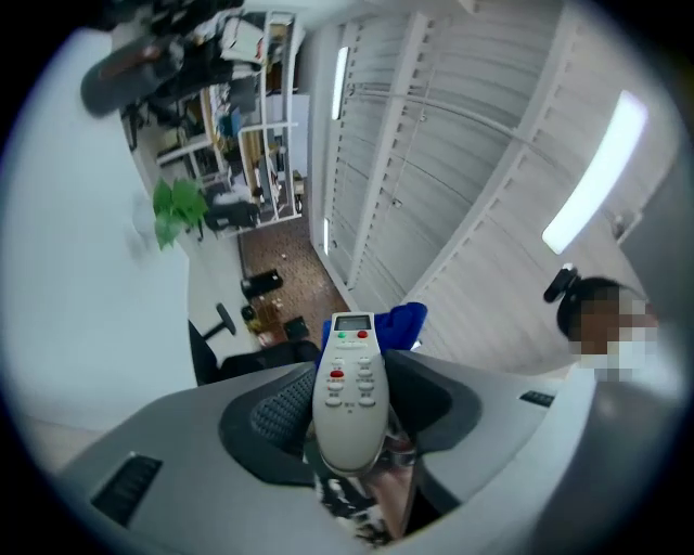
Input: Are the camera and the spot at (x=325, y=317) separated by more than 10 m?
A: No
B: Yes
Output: A
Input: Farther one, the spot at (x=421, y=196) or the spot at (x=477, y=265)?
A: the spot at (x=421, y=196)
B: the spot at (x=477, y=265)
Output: A
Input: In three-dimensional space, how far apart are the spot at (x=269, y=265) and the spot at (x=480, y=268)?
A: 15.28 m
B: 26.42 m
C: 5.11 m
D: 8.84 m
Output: C
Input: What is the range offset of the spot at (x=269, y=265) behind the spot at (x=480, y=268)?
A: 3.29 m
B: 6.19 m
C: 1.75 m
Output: A
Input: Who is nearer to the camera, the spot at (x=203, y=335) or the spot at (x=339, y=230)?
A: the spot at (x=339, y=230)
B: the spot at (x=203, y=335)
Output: B
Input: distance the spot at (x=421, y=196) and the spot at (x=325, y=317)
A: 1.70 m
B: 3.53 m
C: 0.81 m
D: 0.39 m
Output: B
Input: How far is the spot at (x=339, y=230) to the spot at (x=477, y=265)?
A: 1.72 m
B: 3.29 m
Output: B
